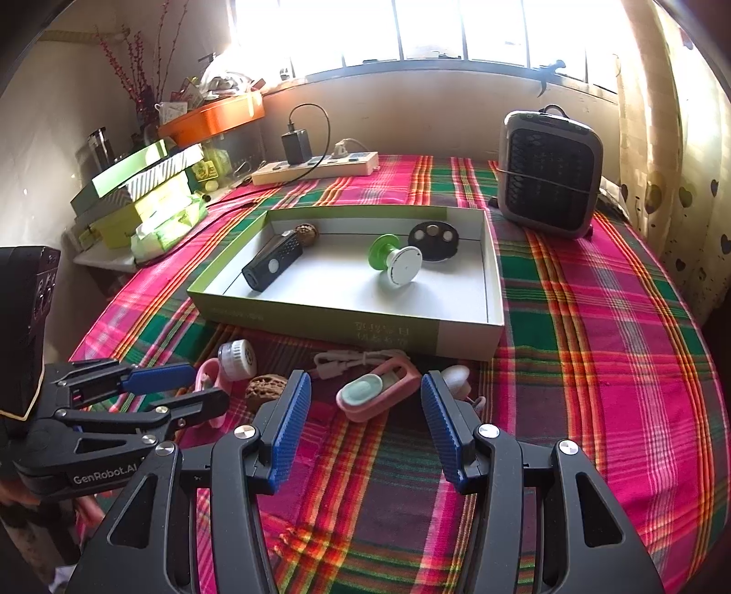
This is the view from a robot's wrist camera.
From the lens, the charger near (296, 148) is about 463 mm away.
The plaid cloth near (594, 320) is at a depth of 171 mm.
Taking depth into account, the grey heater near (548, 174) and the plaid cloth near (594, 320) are 151 mm apart.
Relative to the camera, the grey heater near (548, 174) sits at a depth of 214 mm.
